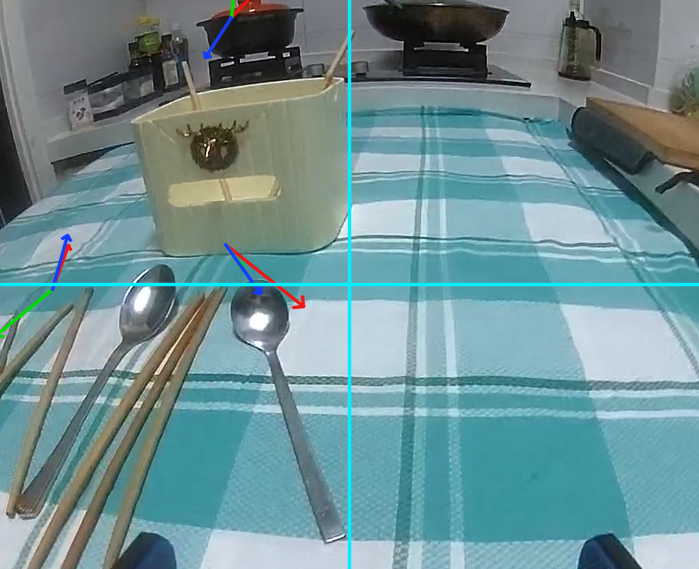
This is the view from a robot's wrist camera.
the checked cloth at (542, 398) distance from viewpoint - 23.0 cm
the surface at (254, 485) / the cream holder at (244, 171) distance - 23.6 cm
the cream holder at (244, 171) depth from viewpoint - 35.5 cm
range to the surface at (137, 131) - 35.0 cm
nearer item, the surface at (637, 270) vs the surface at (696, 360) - the surface at (696, 360)
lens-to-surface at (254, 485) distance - 19.6 cm
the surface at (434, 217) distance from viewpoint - 43.0 cm
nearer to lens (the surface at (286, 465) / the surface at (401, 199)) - the surface at (286, 465)
